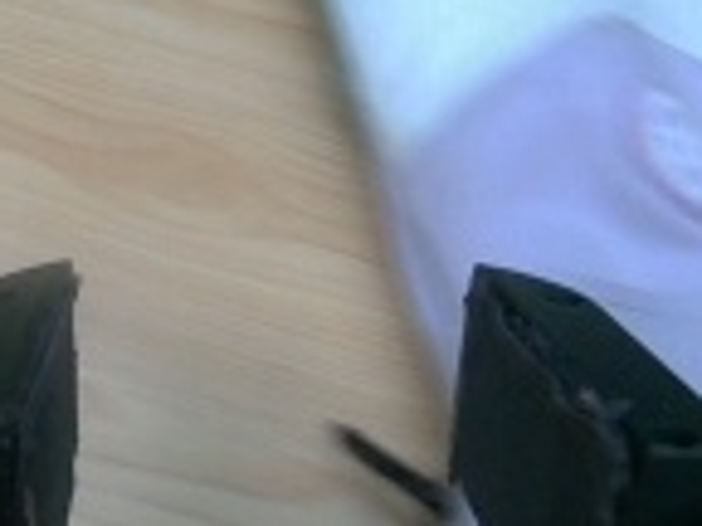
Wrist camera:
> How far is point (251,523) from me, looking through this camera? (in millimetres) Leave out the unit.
193
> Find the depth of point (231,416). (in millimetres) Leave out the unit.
204
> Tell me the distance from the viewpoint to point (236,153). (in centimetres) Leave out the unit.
24.1
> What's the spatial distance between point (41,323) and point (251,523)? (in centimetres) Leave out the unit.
11.1
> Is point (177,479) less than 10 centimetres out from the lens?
No.
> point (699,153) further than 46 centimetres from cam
No.
